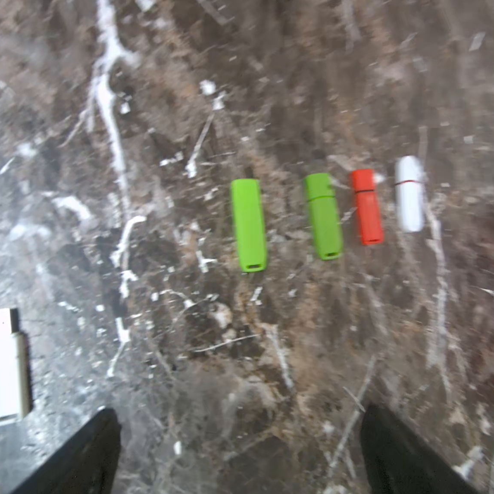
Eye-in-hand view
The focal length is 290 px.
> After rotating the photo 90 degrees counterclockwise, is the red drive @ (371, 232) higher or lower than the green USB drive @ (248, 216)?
higher
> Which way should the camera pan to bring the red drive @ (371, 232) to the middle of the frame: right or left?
right
